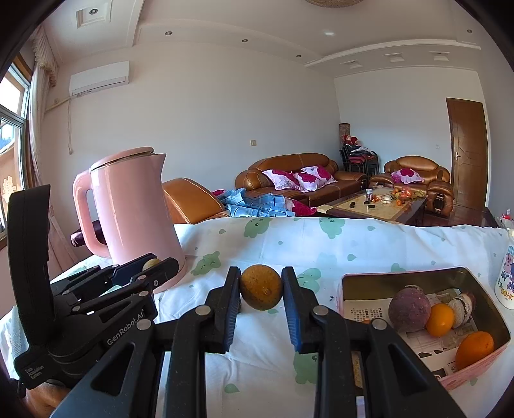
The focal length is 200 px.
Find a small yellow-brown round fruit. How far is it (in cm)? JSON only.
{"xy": [259, 283], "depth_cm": 10.6}
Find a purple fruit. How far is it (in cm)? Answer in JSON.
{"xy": [409, 306], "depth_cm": 14.0}
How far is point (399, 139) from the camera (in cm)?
302.9
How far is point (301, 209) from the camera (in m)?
1.550
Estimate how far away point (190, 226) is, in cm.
42.3
